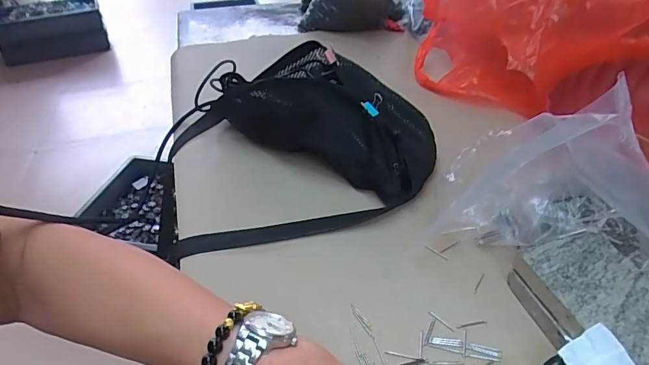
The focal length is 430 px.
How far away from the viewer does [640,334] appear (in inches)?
11.08

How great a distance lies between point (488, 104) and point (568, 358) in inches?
15.89

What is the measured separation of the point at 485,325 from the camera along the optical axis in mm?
329

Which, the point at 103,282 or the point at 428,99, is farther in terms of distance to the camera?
the point at 428,99

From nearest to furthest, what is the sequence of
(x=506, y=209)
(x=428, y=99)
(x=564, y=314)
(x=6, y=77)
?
(x=564, y=314) < (x=506, y=209) < (x=428, y=99) < (x=6, y=77)

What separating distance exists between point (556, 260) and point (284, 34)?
686mm

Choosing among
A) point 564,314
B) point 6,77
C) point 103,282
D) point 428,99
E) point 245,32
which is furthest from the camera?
point 6,77

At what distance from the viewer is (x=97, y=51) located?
2.351 m

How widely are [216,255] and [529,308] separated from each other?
26.4 cm

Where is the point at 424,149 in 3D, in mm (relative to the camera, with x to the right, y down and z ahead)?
(109, -36, 472)

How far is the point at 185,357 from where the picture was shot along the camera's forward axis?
233 millimetres

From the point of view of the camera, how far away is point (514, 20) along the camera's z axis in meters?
0.567

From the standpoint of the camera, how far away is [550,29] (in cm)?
52.0

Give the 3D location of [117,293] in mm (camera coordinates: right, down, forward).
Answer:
(-125, 67, 259)

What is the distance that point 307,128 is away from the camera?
47.6 centimetres

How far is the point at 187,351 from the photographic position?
0.759ft

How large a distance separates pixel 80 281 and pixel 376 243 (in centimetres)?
23.9

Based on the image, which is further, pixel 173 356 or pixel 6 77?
pixel 6 77

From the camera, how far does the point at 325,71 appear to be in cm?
49.9

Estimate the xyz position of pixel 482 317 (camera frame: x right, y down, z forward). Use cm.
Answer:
(12.3, 10.5, 33.4)

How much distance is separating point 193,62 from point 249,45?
0.142 m

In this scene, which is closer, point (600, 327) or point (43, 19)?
point (600, 327)

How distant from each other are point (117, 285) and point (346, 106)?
278mm
